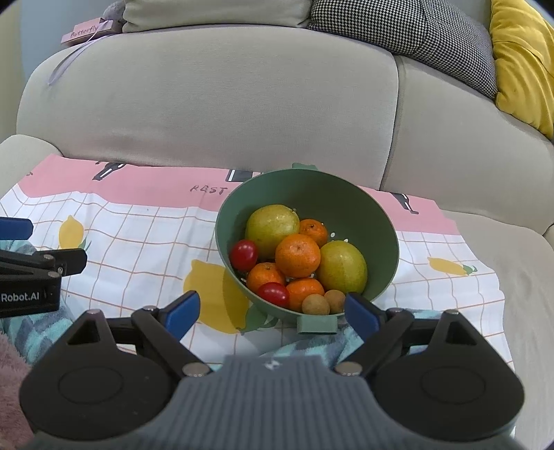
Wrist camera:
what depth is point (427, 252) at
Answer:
36.2 cm
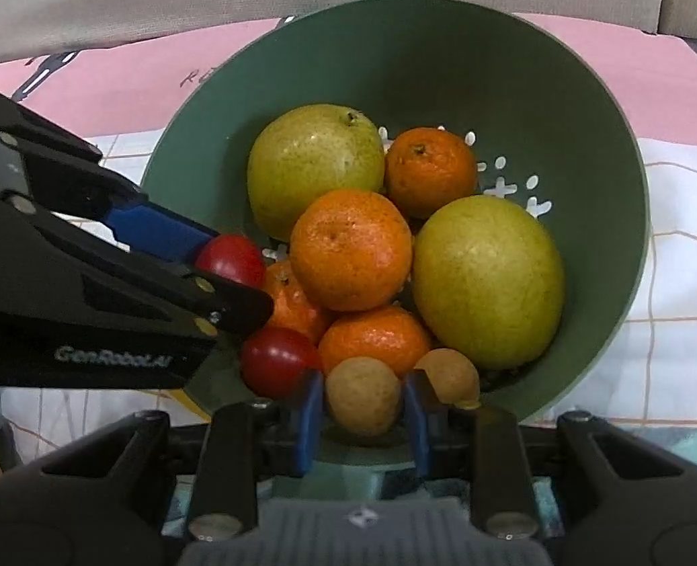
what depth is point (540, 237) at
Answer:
18.1 cm
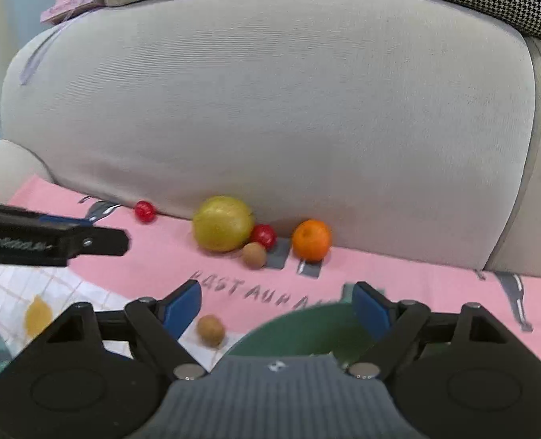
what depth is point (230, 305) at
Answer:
29.3 cm
